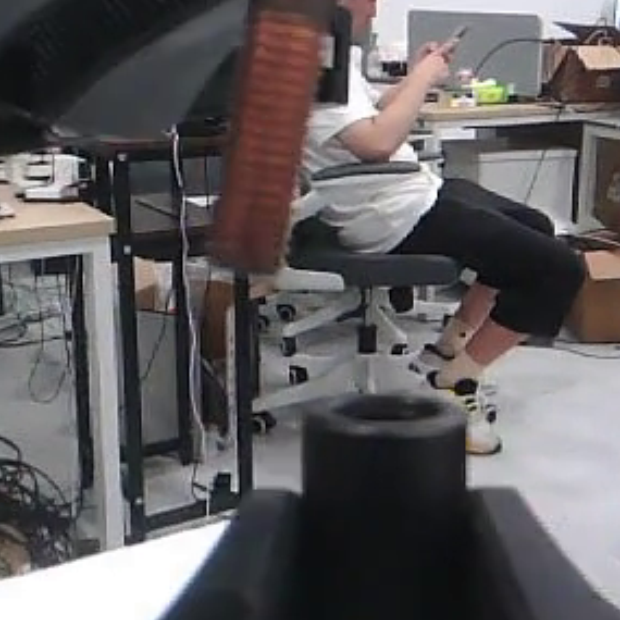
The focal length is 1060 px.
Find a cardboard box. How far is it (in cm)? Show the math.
Position in the image: (612, 303)
Endpoints: (607, 342), (617, 254)
Size in pixels = sqrt((617 - 607)^2 + (342 - 254)^2) = 89 px
True size: about 27.9 cm
Distance = focal length * true size / size in pixels = 1060 * 27.9 / 89 = 332.3 cm
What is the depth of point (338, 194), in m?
2.428
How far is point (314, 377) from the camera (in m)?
2.904
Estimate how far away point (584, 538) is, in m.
2.201
